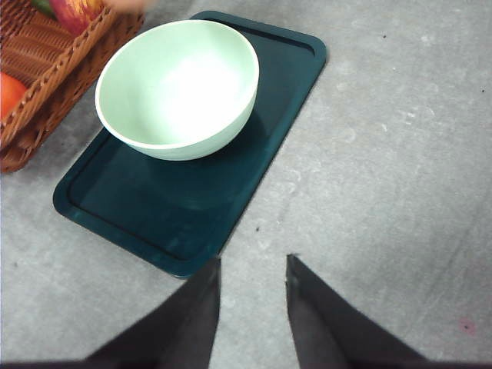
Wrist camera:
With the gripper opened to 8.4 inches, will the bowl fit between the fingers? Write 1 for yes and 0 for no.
1
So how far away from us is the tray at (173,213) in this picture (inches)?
11.5
